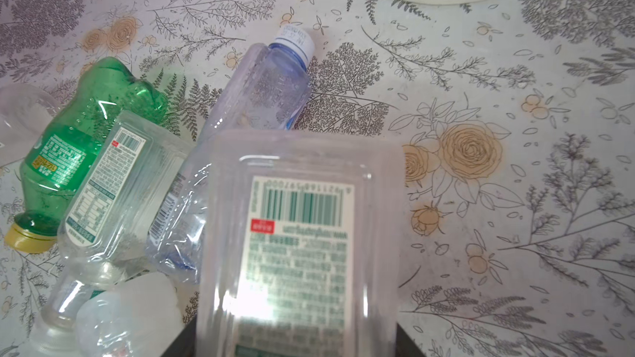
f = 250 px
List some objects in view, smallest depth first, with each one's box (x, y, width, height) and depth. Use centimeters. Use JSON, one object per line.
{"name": "clear plastic bottle", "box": [146, 25, 168, 258], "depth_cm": 17.1}
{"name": "green plastic bottle", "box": [5, 57, 162, 196], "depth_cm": 18.3}

